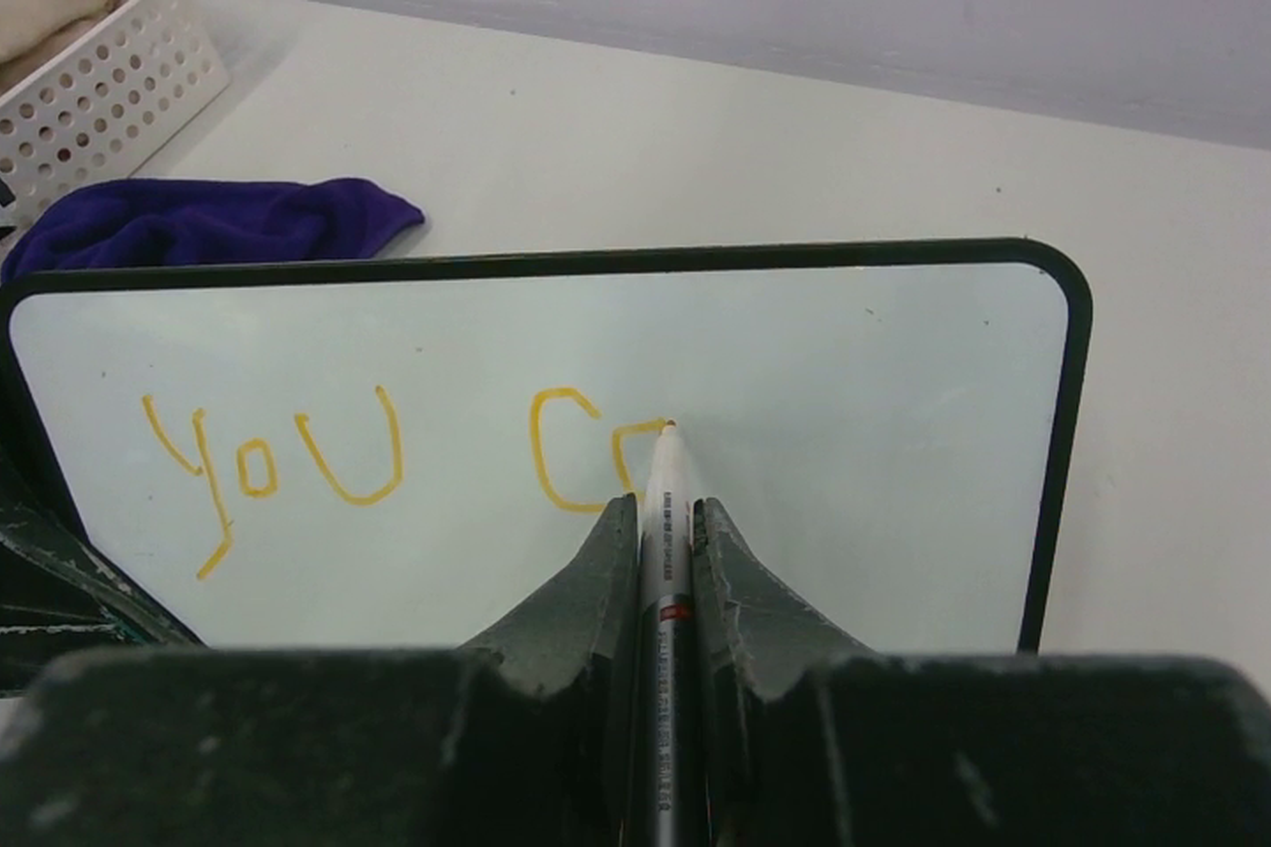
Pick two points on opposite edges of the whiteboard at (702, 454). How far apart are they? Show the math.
True span ≈ 28.7 cm
Edges: (59, 472), (1067, 444)
Span in the image = √((1067 - 59)² + (472 - 444)²) = 1008 px
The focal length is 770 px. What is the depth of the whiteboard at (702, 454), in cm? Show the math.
Depth = focal length × true span / span in the image = 770 × 28.7 / 1008 = 21.9 cm
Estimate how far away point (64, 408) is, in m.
0.221
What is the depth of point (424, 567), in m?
0.229
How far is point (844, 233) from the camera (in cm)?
45.9
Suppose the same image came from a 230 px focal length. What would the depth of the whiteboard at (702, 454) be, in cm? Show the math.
Depth = focal length × true span / span in the image = 230 × 28.7 / 1008 = 6.5 cm
